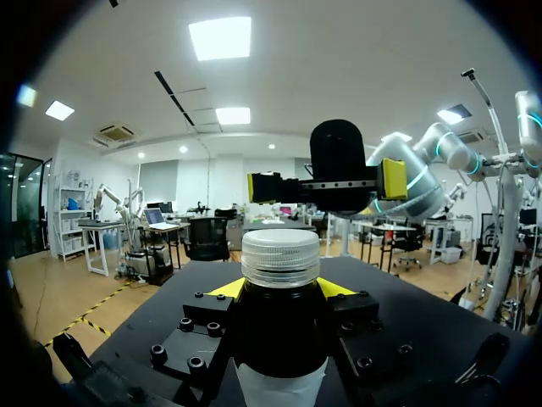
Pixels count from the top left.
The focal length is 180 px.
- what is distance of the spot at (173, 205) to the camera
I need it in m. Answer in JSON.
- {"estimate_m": 3.91}
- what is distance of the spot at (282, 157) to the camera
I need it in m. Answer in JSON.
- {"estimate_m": 4.19}
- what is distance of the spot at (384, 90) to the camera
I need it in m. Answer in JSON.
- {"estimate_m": 1.60}
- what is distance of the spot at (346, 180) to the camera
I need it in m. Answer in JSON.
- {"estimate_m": 0.19}
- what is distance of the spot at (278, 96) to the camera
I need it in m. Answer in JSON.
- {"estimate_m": 2.02}
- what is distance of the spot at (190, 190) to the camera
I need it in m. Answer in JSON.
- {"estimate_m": 3.98}
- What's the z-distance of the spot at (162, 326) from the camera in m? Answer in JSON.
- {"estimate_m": 0.23}
